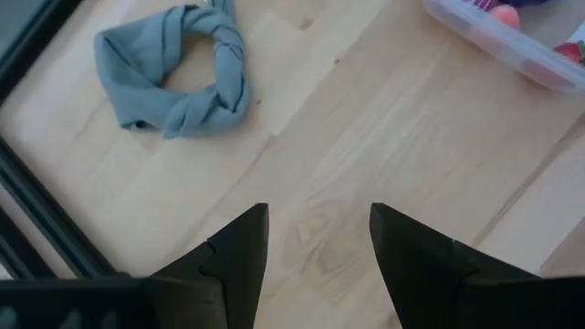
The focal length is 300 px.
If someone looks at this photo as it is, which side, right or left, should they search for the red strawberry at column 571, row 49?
Right
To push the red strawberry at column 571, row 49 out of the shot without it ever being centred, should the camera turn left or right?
Left
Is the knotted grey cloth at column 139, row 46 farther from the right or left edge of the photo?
Right
